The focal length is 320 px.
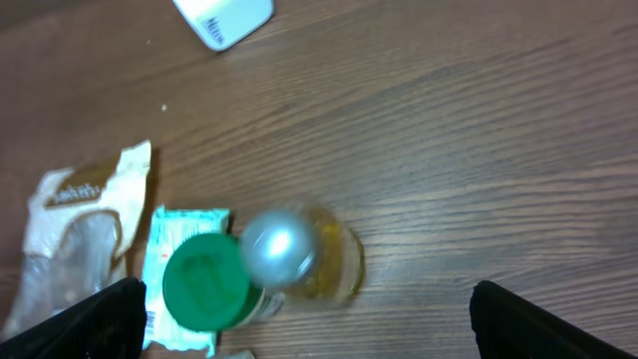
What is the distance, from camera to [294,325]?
0.899ft

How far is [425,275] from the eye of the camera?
0.859 ft

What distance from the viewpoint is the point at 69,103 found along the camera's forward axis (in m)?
0.42

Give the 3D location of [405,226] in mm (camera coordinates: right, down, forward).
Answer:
(76, 42, 276)

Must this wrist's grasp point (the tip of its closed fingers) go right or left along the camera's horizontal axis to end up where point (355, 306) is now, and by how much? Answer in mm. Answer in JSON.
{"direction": "right", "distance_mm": 33}

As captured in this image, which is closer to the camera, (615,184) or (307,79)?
(615,184)

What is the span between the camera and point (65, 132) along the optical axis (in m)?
0.41

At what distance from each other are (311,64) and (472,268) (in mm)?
251

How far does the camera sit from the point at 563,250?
0.24m

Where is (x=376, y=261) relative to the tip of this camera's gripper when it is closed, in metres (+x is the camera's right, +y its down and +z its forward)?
(0.051, 0.036, 0.179)

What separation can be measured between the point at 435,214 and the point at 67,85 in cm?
48.8

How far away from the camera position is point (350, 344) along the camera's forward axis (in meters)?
0.26

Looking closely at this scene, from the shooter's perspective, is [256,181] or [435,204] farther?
[256,181]

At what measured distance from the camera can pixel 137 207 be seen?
1.050 feet

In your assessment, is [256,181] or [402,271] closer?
[402,271]

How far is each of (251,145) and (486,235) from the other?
233 millimetres

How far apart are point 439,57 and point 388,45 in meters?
0.05

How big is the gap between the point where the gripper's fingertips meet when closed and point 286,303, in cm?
20.3

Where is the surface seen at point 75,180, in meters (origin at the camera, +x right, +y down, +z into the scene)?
(-0.261, 0.003, 0.347)

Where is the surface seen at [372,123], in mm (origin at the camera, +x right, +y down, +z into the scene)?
(54, -53, 311)

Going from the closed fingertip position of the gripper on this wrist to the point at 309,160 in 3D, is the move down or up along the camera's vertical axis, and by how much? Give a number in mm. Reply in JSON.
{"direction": "up", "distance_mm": 52}

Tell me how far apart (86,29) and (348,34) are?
38.2 centimetres

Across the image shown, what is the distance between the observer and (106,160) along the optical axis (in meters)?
0.36

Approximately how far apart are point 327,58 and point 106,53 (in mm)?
309

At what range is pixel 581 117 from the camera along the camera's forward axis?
26.9 cm
